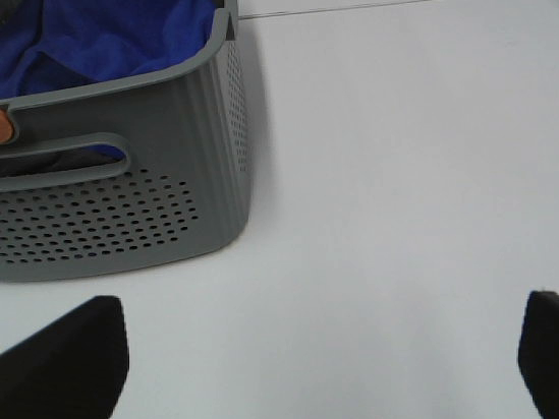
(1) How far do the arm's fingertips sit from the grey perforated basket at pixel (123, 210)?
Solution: 280 mm
